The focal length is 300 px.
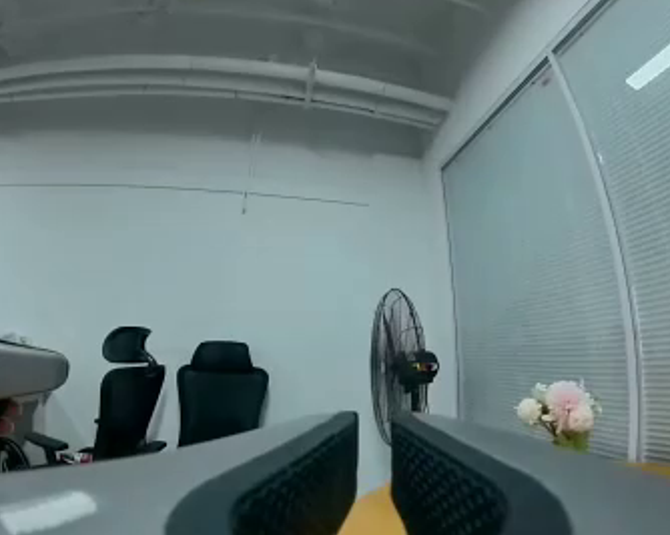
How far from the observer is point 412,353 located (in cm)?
146.7

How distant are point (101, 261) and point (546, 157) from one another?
274.7 cm

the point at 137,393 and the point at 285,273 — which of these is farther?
the point at 285,273

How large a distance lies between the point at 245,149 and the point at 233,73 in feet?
2.036

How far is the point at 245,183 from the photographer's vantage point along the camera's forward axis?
87.27 inches

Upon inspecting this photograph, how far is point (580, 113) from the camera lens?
0.971m

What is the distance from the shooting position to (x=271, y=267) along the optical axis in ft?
6.829

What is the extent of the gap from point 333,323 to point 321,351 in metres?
0.204

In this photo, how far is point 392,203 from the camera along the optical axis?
239.7cm

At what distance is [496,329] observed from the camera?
150.4cm

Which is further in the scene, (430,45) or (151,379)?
(430,45)

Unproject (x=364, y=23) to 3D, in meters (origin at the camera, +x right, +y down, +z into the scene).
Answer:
(0.216, -2.195, 2.273)

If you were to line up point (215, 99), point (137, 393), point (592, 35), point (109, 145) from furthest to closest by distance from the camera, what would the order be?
point (215, 99), point (109, 145), point (137, 393), point (592, 35)

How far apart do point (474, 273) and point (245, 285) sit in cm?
147.6

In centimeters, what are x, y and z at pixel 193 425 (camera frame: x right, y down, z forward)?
(-82.0, 90.1, 157.8)

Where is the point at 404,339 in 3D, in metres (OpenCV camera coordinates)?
(0.357, 0.379, 1.536)

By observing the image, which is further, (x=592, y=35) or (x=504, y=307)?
(x=504, y=307)

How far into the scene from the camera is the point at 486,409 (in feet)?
4.932

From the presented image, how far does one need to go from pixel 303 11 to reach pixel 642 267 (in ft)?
9.536

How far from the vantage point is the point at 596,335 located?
2.953 feet

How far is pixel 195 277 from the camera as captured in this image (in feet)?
6.451

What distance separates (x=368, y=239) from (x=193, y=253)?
1246 millimetres

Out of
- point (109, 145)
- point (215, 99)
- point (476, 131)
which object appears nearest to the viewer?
point (476, 131)
